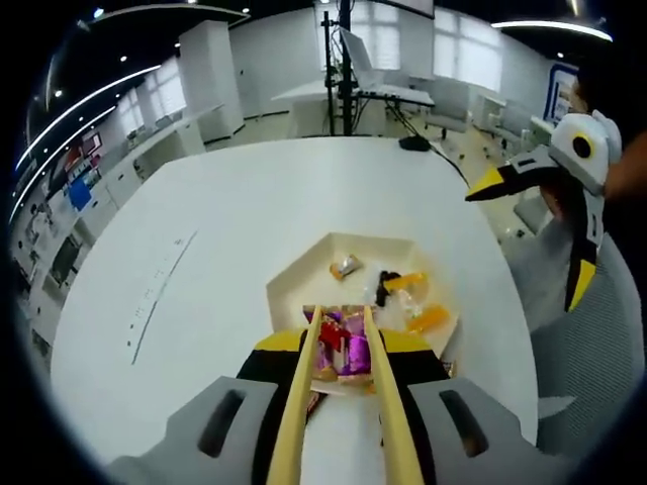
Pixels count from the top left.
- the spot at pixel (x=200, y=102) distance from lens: 279.8cm
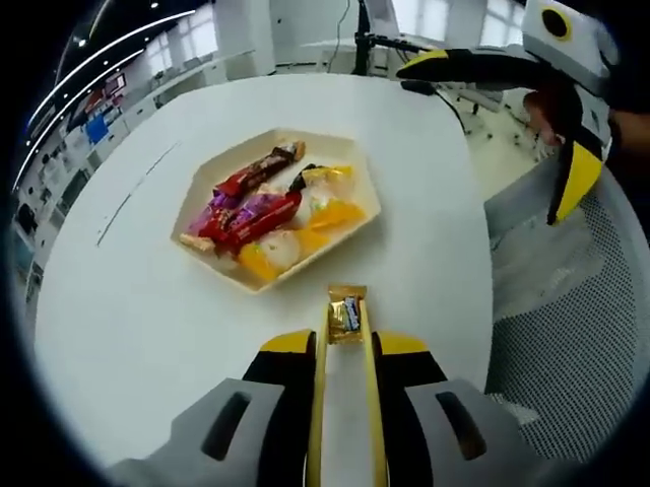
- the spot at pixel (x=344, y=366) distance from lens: 13.8cm
